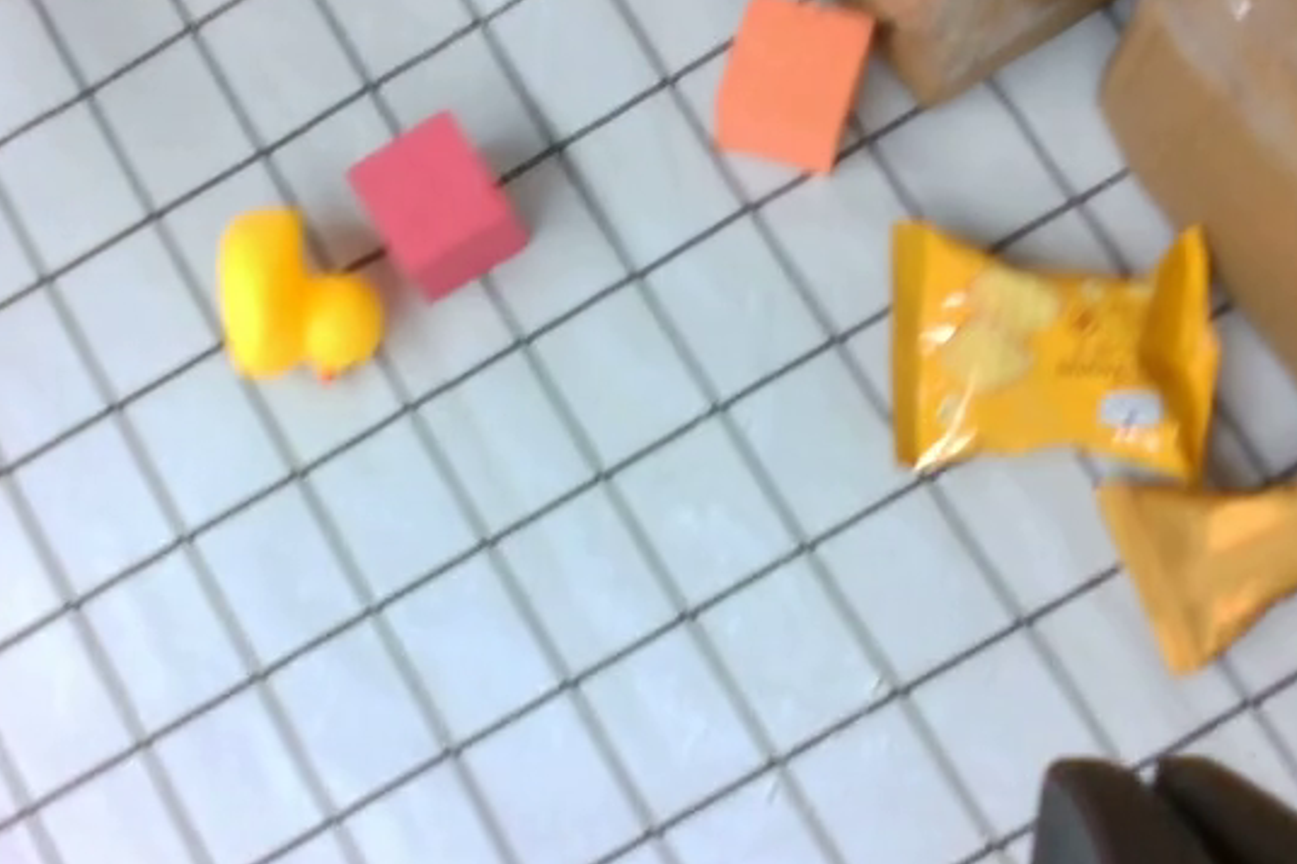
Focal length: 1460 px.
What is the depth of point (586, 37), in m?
0.470
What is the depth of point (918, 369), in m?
0.419
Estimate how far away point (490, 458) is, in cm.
44.8
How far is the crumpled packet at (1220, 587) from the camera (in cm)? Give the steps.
True span ≈ 4.4 cm
Endpoints: (1215, 491), (1224, 650)
Span in the image = √((1224 - 1215)² + (650 - 491)²) = 159 px
Depth = focal length · true span / span in the image = 1460 · 4.4 / 159 = 40.4 cm
